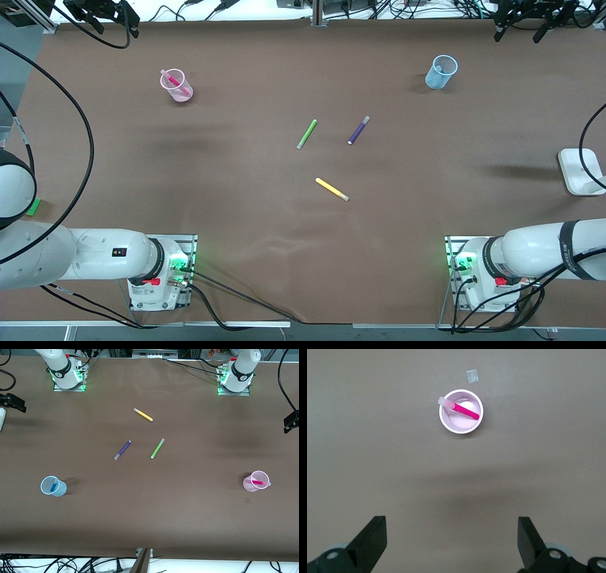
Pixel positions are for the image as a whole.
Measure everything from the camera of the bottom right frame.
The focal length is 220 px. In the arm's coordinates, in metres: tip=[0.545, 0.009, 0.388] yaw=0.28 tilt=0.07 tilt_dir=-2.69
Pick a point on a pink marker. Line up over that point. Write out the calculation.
Pink marker: pixel (459, 409)
Going straight down, the gripper lands at: (473, 447)
Gap right in the picture: about -0.026 m
Gap up in the picture: about 0.091 m
Picture right, in the arm's axes = (cos(yaw), sin(yaw)) = (cos(0.28), sin(0.28)) = (0.961, 0.276)
Picture up, in the arm's axes = (-sin(yaw), cos(yaw)) = (-0.276, 0.961)
Move = gap right * picture right + gap up * picture up = -0.026 * (0.961, 0.276) + 0.091 * (-0.276, 0.961) = (-0.050, 0.080) m
New position = tip + move = (0.545, 0.009) + (-0.050, 0.080) = (0.495, 0.089) m
Distance to move = sqrt((-0.050)^2 + 0.080^2) = 0.094 m
Lined up before the move (within 0.02 m)? 0.094 >= 0.02, so no
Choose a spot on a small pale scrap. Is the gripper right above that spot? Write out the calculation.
Small pale scrap: pixel (472, 376)
Going straight down, the gripper lands at: (473, 447)
Gap right in the picture: about 0.001 m
Gap up in the picture: about 0.170 m
Picture right, in the arm's axes = (cos(yaw), sin(yaw)) = (cos(0.28), sin(0.28)) = (0.961, 0.276)
Picture up, in the arm's axes = (-sin(yaw), cos(yaw)) = (-0.276, 0.961)
Move = gap right * picture right + gap up * picture up = 0.001 * (0.961, 0.276) + 0.170 * (-0.276, 0.961) = (-0.046, 0.164) m
New position = tip + move = (0.545, 0.009) + (-0.046, 0.164) = (0.499, 0.173) m
Distance to move = sqrt((-0.046)^2 + 0.164^2) = 0.170 m
Lined up (within 0.02 m)? 0.170 >= 0.02, so no
